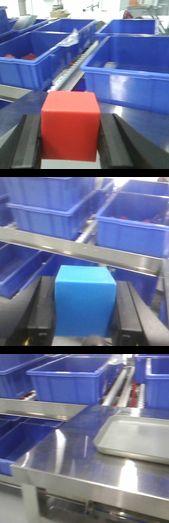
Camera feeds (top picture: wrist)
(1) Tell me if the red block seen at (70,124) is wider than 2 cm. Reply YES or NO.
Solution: YES
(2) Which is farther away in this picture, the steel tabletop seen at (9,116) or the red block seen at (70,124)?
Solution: steel tabletop
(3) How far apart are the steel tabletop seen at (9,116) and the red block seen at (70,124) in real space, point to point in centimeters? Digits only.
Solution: 55.1
